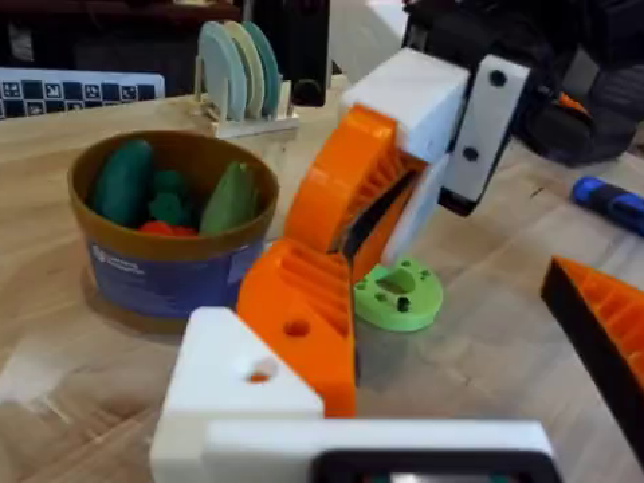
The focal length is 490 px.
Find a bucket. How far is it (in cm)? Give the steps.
Position in the image: (163, 275)
Opposite edges: (79, 224), (269, 224)
Apparent size = 269 - 79 = 190 px
Actual size ≈ 11.3 cm
Depth = focal length * actual size / apparent size = 490 * 11.3 / 190 = 29.1 cm
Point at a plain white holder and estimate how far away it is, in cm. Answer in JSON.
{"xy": [228, 128], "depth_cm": 60.3}
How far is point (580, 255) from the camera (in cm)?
55.6
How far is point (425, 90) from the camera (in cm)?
18.9
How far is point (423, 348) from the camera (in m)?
0.389
